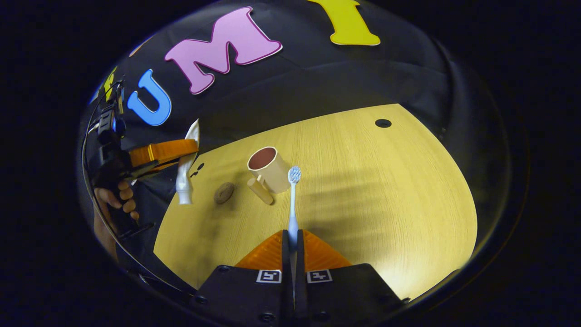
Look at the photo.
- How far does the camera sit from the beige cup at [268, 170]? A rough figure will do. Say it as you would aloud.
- two hundred ninety-seven millimetres
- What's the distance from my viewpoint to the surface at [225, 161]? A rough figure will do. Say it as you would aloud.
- five hundred eighty-four millimetres
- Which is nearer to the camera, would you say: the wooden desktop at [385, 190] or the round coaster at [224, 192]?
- the wooden desktop
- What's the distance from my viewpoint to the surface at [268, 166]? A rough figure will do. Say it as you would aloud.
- two hundred ninety-three millimetres
